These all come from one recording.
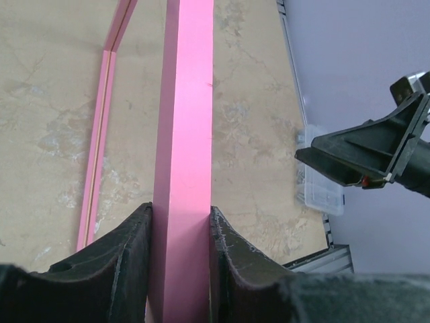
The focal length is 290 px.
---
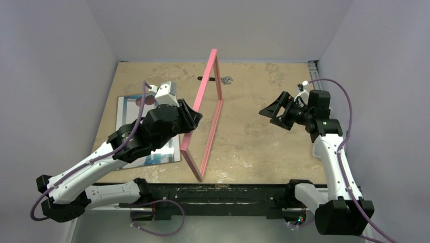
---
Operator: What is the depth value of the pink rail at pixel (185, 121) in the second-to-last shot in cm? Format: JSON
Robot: {"result_cm": 12.9}
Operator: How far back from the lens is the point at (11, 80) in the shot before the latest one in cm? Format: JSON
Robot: {"result_cm": 37.8}
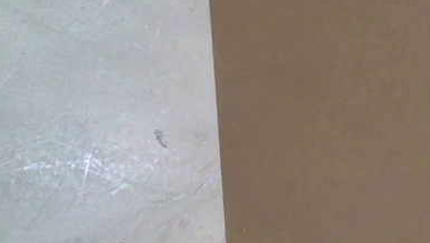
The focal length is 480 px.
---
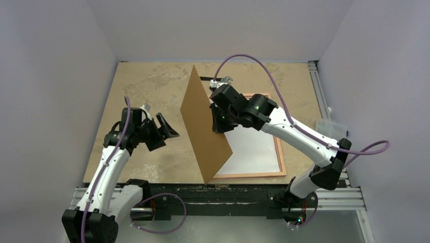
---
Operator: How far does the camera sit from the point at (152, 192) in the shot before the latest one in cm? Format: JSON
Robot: {"result_cm": 28.2}
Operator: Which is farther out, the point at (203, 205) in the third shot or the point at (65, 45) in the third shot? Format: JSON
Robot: {"result": "point at (203, 205) in the third shot"}
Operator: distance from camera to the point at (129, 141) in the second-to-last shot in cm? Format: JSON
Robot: {"result_cm": 26.6}
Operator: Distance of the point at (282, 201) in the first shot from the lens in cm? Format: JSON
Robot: {"result_cm": 66.6}
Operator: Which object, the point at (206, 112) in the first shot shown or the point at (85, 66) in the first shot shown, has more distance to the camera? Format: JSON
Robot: {"result": "point at (85, 66) in the first shot shown"}
